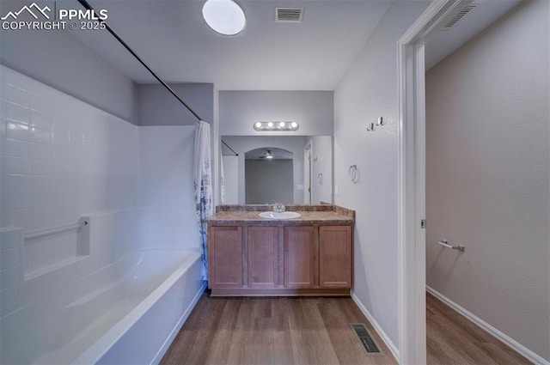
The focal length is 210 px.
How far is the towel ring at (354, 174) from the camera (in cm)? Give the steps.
Edge pixels: (353, 164), (354, 182)
Physical span ≈ 19.5 cm
Apparent span = √((354 - 353)² + (182 - 164)²) = 18 px
Distance = focal length · physical span / apparent span = 210 · 19.5 / 18 = 227.5 cm
